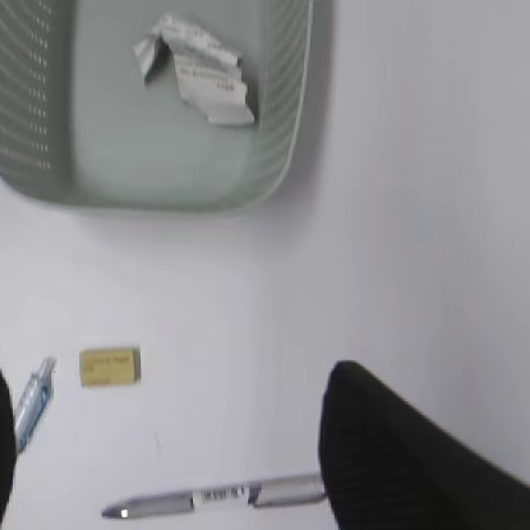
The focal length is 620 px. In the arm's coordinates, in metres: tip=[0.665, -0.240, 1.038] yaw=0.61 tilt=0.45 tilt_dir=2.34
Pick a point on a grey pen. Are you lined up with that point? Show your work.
Grey pen: pixel (211, 498)
Going straight down, the gripper lands at: (191, 331)
Offset right in the image ≈ 0.011 m
Offset up in the image ≈ -0.099 m
Image right, in the arm's axes = (cos(yaw), sin(yaw)) = (cos(0.61), sin(0.61)) = (0.820, 0.573)
Image up, in the arm's axes = (-sin(yaw), cos(yaw)) = (-0.573, 0.820)
Move = offset right × image right + offset up × image up = 0.011 × (0.820, 0.573) + (-0.099) × (-0.573, 0.820) = (0.066, -0.075) m
New position = tip + move = (0.665, -0.240) + (0.066, -0.075) = (0.731, -0.315) m
Length of the move = √(0.066² + (-0.075)²) = 0.100 m
Lined up (within 0.02 m)? 0.100 ≥ 0.02, so no
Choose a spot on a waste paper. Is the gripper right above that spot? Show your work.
Waste paper: pixel (196, 69)
Going straight down, the gripper lands at: (191, 331)
Offset right in the image ≈ 0.004 m
Offset up in the image ≈ 0.157 m
Image right, in the arm's axes = (cos(yaw), sin(yaw)) = (cos(0.61), sin(0.61)) = (0.820, 0.573)
Image up, in the arm's axes = (-sin(yaw), cos(yaw)) = (-0.573, 0.820)
Move = offset right × image right + offset up × image up = 0.004 × (0.820, 0.573) + 0.157 × (-0.573, 0.820) = (-0.087, 0.131) m
New position = tip + move = (0.665, -0.240) + (-0.087, 0.131) = (0.578, -0.109) m
Length of the move = √((-0.087)² + 0.131²) = 0.157 m
Lined up (within 0.02 m)? 0.157 ≥ 0.02, so no
